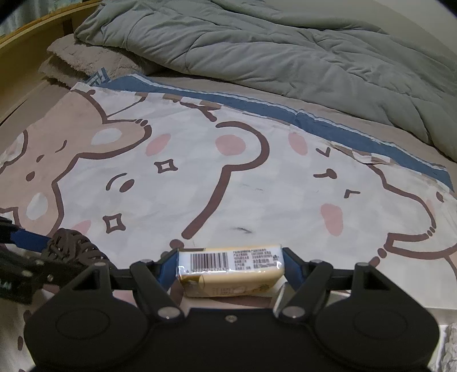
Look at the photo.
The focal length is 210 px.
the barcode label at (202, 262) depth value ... 5in
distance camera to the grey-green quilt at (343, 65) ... 16in
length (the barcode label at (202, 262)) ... 1in
